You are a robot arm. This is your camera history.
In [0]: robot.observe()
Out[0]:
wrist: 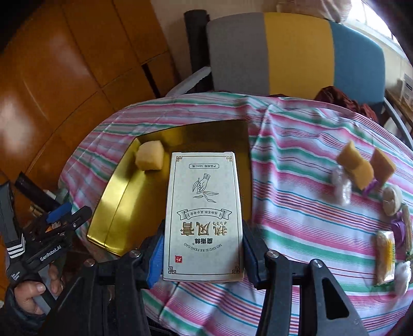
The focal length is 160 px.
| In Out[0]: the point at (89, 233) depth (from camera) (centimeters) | 23.1 |
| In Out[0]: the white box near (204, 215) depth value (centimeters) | 10.3 |
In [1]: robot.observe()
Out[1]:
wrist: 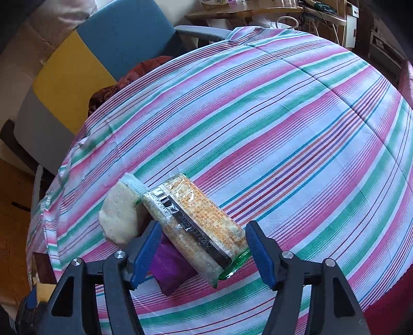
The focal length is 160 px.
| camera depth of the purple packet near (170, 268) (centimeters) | 11.8 |
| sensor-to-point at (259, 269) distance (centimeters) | 8.0 |
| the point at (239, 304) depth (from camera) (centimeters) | 10.9 |
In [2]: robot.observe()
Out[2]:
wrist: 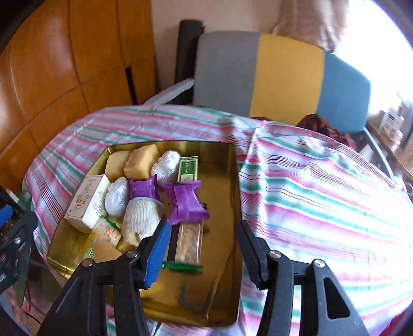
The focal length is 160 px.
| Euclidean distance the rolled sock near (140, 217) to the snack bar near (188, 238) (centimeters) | 6.8 |
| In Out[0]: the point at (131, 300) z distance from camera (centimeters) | 4.4 |
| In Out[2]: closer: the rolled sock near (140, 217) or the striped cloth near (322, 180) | rolled sock |
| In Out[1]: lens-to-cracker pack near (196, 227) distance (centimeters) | 12.1 |
